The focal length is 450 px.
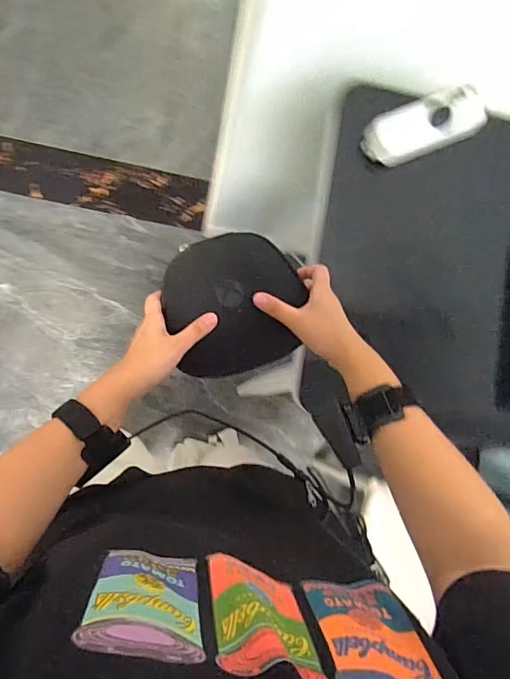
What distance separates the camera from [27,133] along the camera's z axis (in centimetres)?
140.4

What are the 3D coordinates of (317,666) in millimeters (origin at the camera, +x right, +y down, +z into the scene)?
(30, 160, 214)

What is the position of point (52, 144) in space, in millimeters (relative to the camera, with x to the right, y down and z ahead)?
(-647, -618, 1412)

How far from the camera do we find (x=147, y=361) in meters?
0.440

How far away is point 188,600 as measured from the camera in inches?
9.90

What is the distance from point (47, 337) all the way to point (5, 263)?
9.80 inches

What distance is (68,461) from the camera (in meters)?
0.378

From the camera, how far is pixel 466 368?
1326 mm

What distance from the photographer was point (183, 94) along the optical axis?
145.6 centimetres

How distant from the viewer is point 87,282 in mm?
1358

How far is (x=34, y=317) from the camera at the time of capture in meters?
1.310

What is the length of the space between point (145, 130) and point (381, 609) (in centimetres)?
149.4

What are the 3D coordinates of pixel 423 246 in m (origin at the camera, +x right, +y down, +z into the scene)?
(0.394, -0.217, 1.110)

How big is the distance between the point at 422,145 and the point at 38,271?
110.0cm

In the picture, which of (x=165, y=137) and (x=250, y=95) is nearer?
(x=250, y=95)

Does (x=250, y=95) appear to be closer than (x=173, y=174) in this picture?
Yes

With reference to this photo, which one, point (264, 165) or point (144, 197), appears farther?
point (144, 197)

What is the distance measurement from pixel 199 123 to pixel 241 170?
354 mm

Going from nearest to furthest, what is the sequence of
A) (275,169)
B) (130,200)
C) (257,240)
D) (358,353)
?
(358,353)
(257,240)
(275,169)
(130,200)

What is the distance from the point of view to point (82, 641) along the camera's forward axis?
19.2 cm

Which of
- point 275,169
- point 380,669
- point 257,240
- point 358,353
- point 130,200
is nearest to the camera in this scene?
point 380,669

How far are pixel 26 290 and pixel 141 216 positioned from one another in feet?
1.375

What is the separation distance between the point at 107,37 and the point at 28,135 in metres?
0.406
